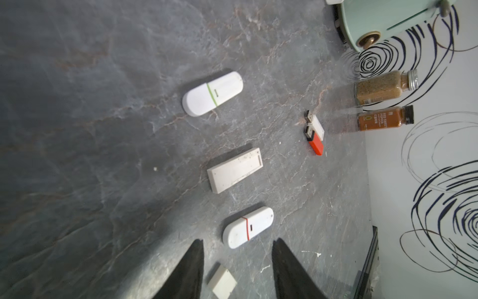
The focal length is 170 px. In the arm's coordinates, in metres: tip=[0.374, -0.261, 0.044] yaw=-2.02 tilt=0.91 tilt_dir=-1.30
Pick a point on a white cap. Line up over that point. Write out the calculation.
White cap: at (223, 283)
Going straight down, the gripper lands at: (203, 229)
Offset right in the image ≈ 0.013 m
Offset up in the image ≈ -0.038 m
Image right, in the arm's axes = (cos(yaw), sin(yaw)) = (cos(-2.02), sin(-2.02)) = (-0.434, -0.901)
Image up, in the arm's axes = (-sin(yaw), cos(yaw)) = (0.901, -0.434)
Move = offset right · image right + offset up · image up = 0.013 · (-0.434, -0.901) + (-0.038) · (0.901, -0.434) = (-0.040, 0.005) m
Target = tip + move = (0.374, -0.261) + (-0.040, 0.005) = (0.334, -0.256) m
Distance to move = √((-0.040)² + 0.005²) = 0.040 m
Lined up to begin with (within 0.02 m)? 0.040 ≥ 0.02, so no
